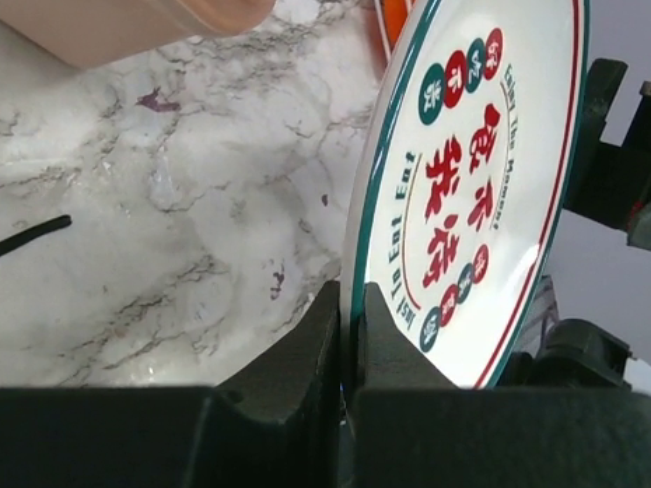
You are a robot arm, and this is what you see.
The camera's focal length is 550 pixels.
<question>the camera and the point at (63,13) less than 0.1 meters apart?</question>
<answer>Nope</answer>
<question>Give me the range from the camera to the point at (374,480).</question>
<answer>The point at (374,480) sits about 3.1 centimeters away.</answer>
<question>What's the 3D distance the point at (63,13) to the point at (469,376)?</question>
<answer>Straight line: 22.4 centimeters.</answer>
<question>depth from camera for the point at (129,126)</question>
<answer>I'd estimate 30.1 centimeters.</answer>
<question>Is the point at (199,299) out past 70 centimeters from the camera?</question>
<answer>Nope</answer>
